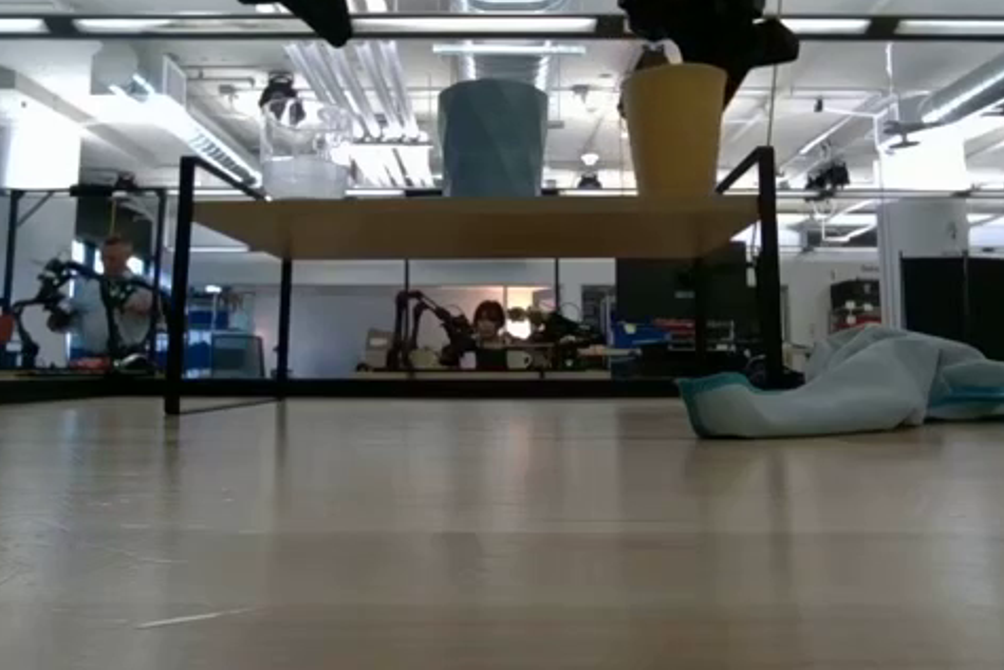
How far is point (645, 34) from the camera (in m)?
0.615
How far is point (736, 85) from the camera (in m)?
0.556
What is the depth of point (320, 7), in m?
0.546
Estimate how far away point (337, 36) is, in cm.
57.4
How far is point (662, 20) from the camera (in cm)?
59.7
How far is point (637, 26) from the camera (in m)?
0.601
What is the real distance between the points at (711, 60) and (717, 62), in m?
0.006
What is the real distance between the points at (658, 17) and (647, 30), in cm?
1.8
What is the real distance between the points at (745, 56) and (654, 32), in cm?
9.3
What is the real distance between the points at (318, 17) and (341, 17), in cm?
2.5
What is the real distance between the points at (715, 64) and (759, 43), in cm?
5.0
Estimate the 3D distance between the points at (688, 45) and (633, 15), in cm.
7.0
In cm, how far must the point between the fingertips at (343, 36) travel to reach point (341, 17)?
1.8
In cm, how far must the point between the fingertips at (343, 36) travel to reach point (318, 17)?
2.5
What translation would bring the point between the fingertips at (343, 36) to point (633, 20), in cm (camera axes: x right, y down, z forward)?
24.4, -2.3, 2.3
